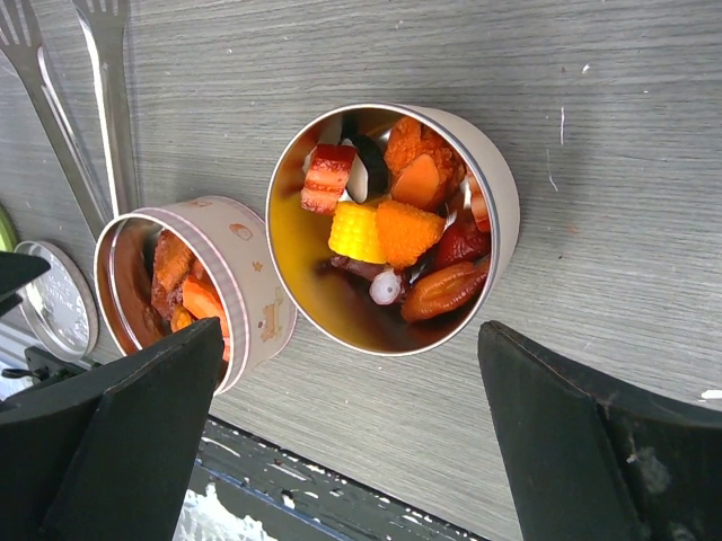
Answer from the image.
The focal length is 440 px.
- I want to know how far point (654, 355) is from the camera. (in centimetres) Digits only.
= 21.5
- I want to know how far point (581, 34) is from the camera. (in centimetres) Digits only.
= 19.1
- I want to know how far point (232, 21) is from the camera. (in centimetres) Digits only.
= 27.5
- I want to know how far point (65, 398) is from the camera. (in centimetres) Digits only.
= 7.9
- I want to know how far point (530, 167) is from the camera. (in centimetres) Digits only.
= 21.7
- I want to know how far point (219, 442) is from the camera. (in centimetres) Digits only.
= 41.7
